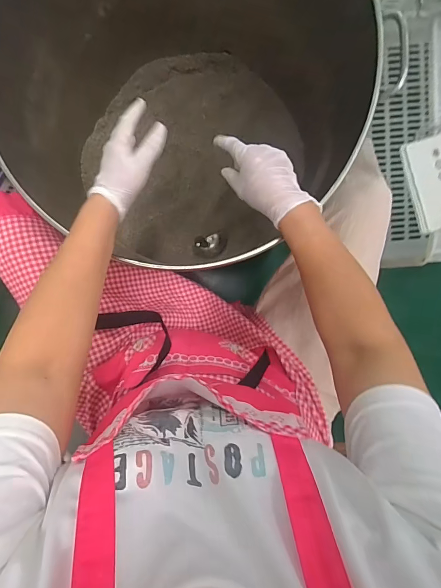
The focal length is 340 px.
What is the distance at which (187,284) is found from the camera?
64.7 centimetres

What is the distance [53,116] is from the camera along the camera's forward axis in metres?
0.65

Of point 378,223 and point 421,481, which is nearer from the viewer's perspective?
point 421,481

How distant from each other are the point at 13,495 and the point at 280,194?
15.82 inches

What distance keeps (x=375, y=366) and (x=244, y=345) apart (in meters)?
0.26

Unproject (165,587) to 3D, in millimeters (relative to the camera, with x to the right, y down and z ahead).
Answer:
(-31, 165, 180)

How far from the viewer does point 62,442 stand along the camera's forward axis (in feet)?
1.00

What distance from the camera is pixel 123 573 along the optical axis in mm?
182

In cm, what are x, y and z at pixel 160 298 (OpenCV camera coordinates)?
(-10.9, 1.3, 61.1)

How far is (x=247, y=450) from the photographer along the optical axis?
253 millimetres

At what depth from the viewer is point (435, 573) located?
0.18m

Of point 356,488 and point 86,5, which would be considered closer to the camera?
point 356,488

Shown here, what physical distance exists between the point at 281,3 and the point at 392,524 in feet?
2.79

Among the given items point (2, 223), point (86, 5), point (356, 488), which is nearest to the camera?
point (356, 488)

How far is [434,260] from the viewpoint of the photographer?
61.0cm

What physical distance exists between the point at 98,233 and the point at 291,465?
1.038 feet

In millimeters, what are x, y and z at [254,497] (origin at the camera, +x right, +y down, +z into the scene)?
(22, 140, 225)

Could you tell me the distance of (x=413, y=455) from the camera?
0.808ft

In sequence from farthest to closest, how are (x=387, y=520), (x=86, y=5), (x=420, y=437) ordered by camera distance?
(x=86, y=5) → (x=420, y=437) → (x=387, y=520)

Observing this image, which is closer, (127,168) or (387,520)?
(387,520)

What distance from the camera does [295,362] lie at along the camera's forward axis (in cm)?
52.0

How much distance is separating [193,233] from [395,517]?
691 mm

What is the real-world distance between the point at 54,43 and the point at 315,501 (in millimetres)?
752
